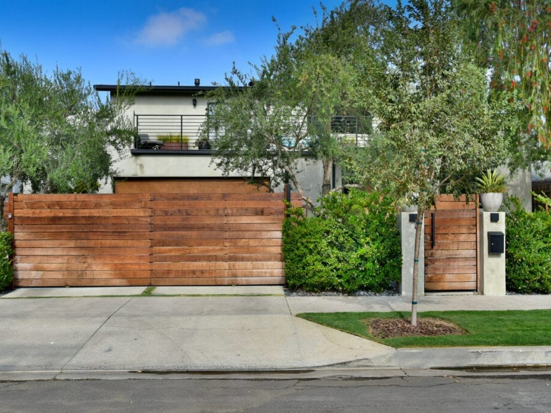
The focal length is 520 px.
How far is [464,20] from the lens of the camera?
828cm

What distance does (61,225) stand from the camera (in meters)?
10.5

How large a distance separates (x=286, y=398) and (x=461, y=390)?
1892 mm

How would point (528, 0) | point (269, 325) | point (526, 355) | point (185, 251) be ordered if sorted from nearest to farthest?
point (526, 355) < point (269, 325) < point (185, 251) < point (528, 0)

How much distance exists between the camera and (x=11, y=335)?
7.26 meters

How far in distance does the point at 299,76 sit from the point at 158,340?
7673mm

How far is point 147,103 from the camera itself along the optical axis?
20.5 meters

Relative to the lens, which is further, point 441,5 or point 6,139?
point 6,139

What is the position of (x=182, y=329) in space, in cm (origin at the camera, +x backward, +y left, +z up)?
(-757, 135, -179)

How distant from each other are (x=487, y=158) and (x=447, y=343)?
2.54m

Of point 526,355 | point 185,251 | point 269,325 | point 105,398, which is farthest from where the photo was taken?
point 185,251

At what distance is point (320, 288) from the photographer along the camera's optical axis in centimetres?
1006

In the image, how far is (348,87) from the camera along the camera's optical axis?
7884 mm

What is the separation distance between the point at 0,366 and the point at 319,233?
18.8 ft

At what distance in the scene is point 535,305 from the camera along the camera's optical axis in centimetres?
915

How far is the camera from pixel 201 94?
19.8 meters

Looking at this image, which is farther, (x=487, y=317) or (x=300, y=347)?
(x=487, y=317)

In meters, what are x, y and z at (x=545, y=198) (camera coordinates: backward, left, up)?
(-10.61, -5.55, 0.17)

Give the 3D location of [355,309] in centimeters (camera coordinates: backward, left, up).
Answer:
(-880, -137, -175)

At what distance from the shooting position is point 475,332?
23.5ft

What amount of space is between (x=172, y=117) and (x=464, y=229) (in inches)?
516

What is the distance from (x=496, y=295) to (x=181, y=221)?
6.41 m

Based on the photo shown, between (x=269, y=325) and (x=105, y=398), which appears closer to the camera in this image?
(x=105, y=398)
